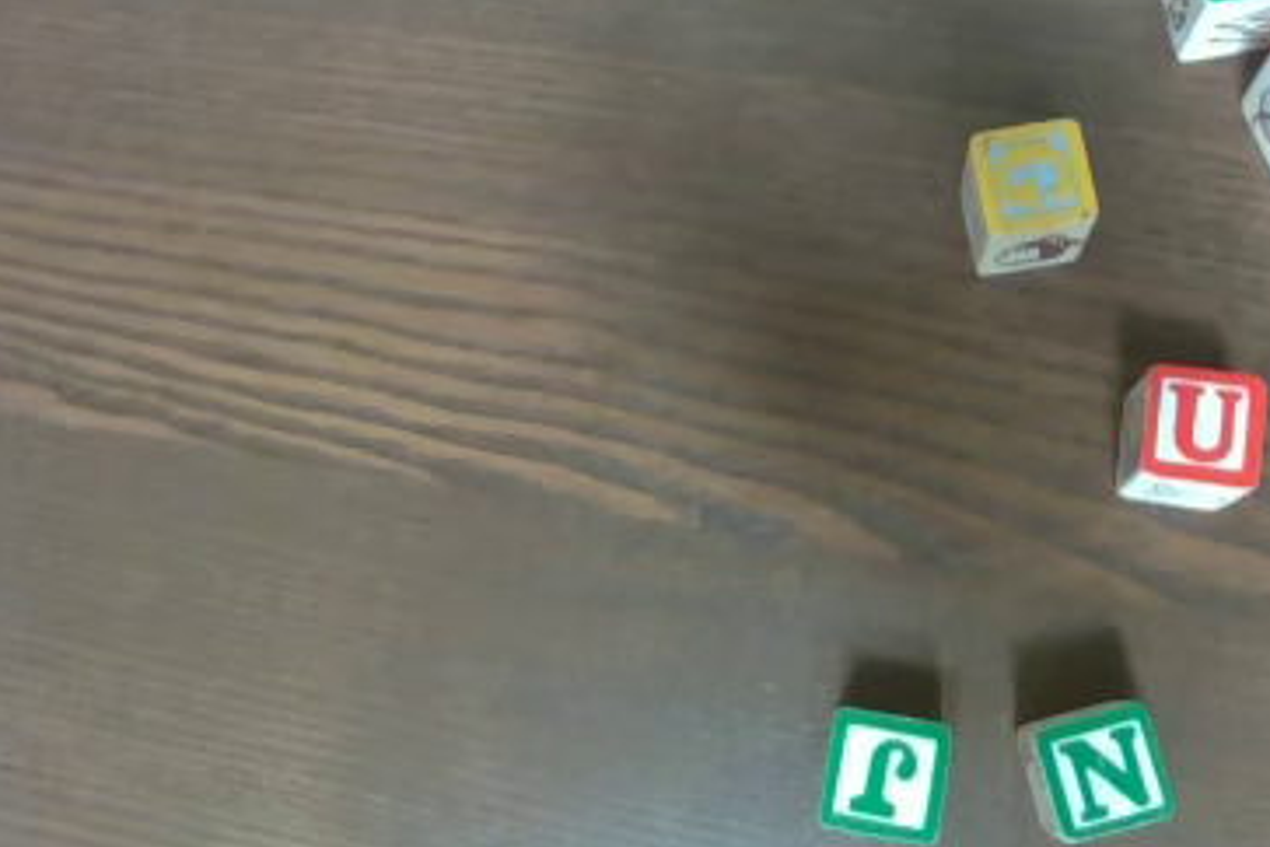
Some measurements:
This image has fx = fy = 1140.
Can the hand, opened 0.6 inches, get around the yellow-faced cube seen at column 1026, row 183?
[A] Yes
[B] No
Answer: [B] No
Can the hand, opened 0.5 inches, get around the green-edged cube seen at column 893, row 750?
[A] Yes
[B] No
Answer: [B] No
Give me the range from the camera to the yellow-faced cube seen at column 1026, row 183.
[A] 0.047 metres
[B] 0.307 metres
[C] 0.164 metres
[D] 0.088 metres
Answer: [B] 0.307 metres
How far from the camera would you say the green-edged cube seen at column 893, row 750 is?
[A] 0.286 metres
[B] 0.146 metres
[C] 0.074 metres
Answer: [A] 0.286 metres
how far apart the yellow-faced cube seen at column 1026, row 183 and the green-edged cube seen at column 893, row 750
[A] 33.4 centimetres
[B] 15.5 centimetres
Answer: [B] 15.5 centimetres
